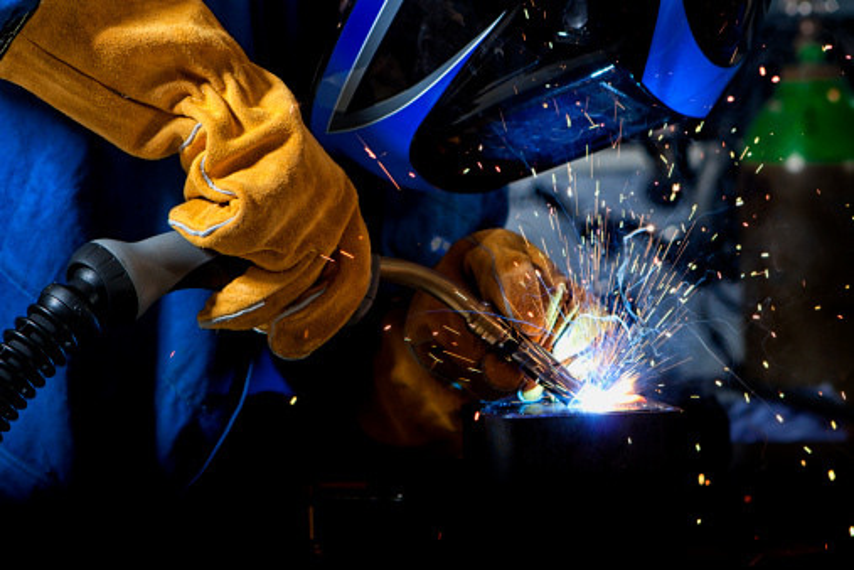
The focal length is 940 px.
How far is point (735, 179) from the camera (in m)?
0.868
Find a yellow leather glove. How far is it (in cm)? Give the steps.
Position in the image: (457, 354)
Opposite edges: (369, 434), (553, 263)
Size in the image = √((553 − 369)² + (434 − 263)²) = 251 px
True size ≈ 18.0 cm
Distance = focal length × true size / size in the image = 940 × 18.0 / 251 = 67.4 cm
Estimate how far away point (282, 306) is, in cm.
53.8
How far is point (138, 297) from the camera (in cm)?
48.0
